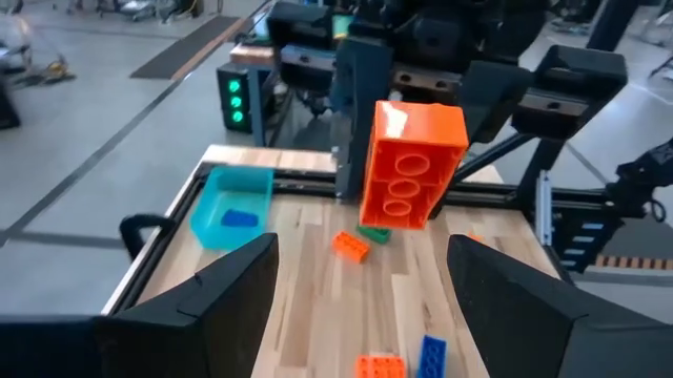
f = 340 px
> If y increases upward from the bottom of the image, is the y of the red-orange block at 419,143 minus the y of the blue brick at 433,350 positive or negative? Format: JSON
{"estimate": "positive"}
> Cutting a taut straight cable from the camera to each object, which object, the blue brick at 433,350 or the red-orange block at 419,143, gets the shorter cable? Format: JSON
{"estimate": "the red-orange block"}
